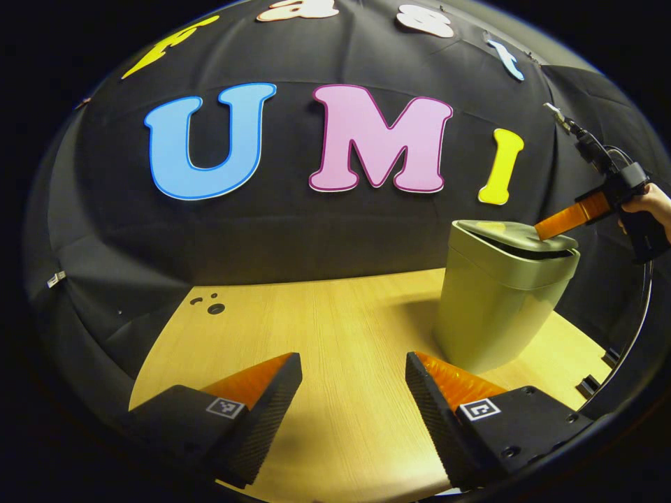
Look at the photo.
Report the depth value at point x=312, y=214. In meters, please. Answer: 0.535 m.
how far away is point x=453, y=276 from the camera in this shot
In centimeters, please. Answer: 37.0 cm.
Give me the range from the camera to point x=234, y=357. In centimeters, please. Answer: 38.5 cm.
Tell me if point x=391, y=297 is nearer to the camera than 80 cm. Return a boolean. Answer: True
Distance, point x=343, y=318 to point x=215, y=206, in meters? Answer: 0.436 m.
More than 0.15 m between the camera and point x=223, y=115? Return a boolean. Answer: True
